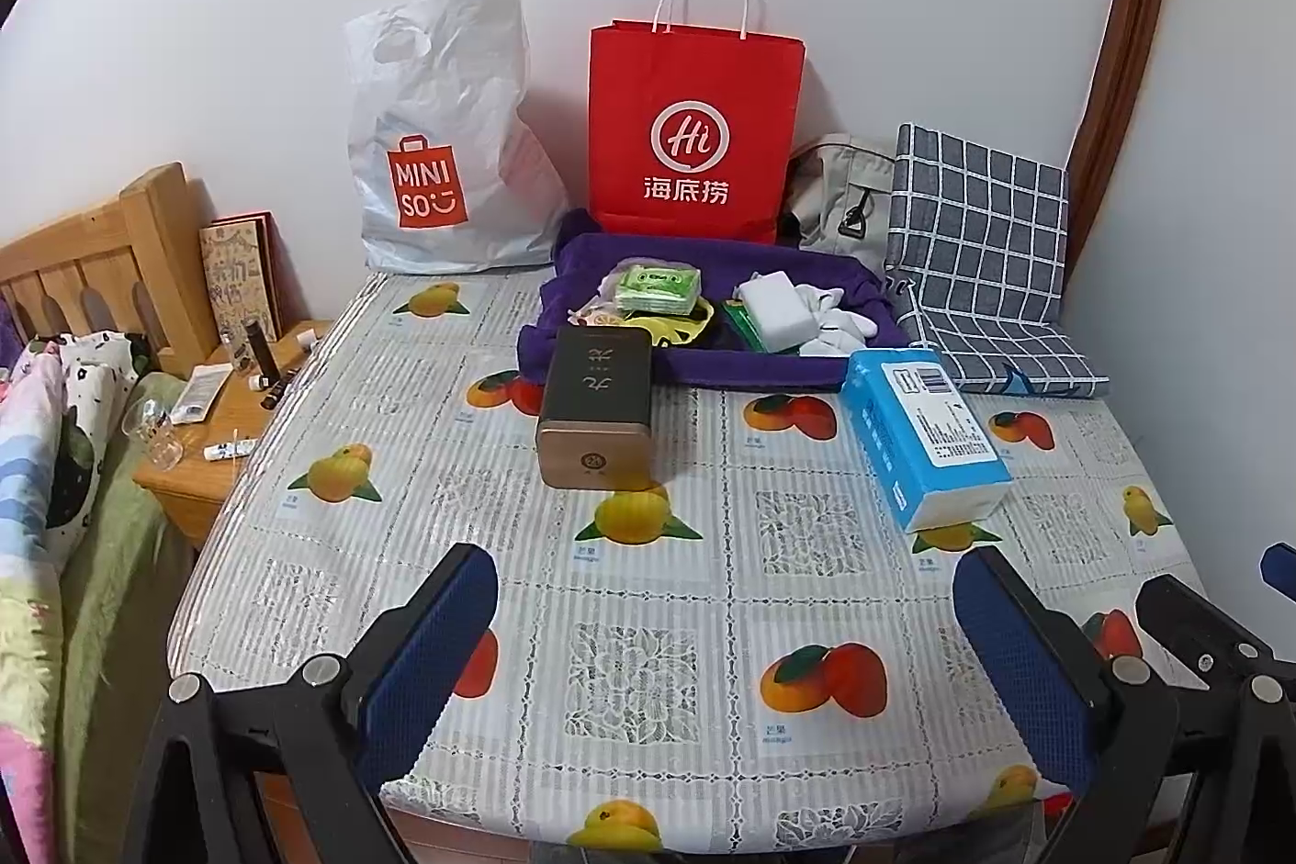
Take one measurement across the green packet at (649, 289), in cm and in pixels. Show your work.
True span: about 8.0 cm
Edge pixels: (616, 288), (699, 292)
Apparent span = sqrt((699 - 616)^2 + (292 - 288)^2) = 83 px
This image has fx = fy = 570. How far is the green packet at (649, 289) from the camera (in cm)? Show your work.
Distance = focal length * true span / apparent span = 570 * 8.0 / 83 = 54.9 cm
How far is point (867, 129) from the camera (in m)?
0.700
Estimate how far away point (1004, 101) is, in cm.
67.2
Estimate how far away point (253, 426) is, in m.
0.584
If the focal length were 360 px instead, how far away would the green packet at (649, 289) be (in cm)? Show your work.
Distance = focal length * true span / apparent span = 360 * 8.0 / 83 = 34.7 cm
